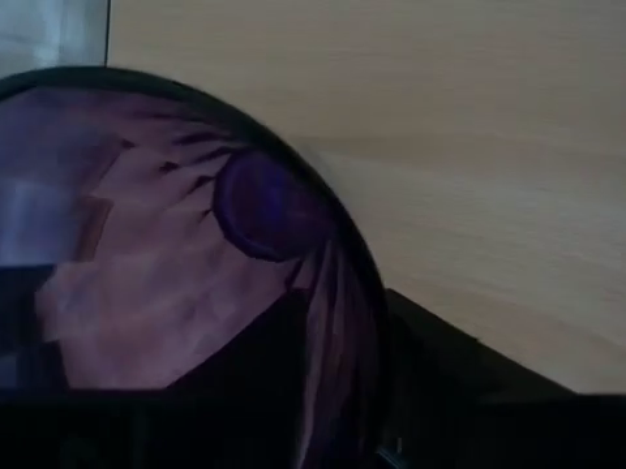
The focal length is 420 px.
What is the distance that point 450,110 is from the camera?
0.202 meters

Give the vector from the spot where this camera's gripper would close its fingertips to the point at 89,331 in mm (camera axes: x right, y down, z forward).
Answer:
(-66, 4, -5)

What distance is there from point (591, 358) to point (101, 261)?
8.96 inches

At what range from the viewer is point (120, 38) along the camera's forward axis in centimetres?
22.2

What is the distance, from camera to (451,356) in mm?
69

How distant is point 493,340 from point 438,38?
0.496 ft

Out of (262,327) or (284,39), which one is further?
(284,39)

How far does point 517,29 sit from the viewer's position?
191 millimetres

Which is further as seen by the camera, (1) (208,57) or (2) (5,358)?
(1) (208,57)

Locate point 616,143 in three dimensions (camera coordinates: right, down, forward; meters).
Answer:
(0.139, -0.042, 0.193)

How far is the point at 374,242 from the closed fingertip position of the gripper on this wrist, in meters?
0.114

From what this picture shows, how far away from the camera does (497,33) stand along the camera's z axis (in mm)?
193

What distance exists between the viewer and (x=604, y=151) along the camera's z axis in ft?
0.638

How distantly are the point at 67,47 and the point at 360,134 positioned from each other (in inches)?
6.94

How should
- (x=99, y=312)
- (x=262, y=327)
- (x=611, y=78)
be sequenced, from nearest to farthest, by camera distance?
(x=262, y=327) < (x=99, y=312) < (x=611, y=78)

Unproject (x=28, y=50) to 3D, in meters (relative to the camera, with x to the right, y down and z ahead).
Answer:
(-0.161, -0.104, 0.236)

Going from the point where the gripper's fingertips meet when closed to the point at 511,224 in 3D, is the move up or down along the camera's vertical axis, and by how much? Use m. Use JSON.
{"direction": "up", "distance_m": 0.025}

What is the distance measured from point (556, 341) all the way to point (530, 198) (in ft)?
0.244

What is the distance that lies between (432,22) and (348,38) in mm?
39

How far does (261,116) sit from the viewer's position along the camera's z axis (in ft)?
0.715

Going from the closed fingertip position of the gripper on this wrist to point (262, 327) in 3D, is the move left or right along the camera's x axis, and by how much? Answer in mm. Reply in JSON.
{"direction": "left", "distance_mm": 19}

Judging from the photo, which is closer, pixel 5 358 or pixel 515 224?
pixel 5 358

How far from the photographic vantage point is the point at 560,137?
19.7 centimetres

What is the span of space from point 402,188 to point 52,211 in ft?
0.507

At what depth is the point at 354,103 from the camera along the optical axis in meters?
0.209

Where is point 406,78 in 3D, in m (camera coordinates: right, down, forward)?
(0.045, -0.075, 0.203)

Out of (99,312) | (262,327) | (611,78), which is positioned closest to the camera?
(262,327)
